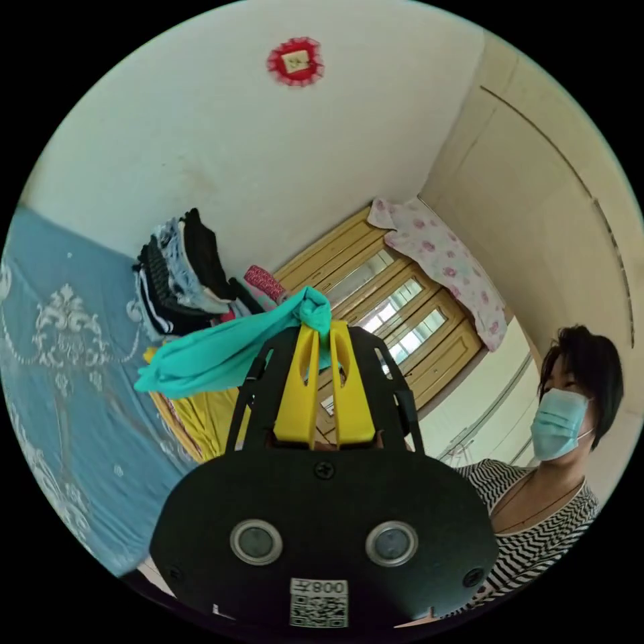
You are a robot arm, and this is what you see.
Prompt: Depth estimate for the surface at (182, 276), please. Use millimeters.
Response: Somewhere near 615 millimeters.

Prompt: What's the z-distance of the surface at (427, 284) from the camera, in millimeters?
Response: It's roughly 1909 millimeters from the lens.

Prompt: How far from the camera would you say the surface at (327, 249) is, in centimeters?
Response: Close to 198.5 centimeters.

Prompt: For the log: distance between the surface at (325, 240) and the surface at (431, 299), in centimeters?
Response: 135.9 centimeters or so.

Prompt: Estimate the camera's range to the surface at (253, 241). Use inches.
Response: The depth is 55.2 inches.

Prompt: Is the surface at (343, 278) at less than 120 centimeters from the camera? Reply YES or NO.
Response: NO

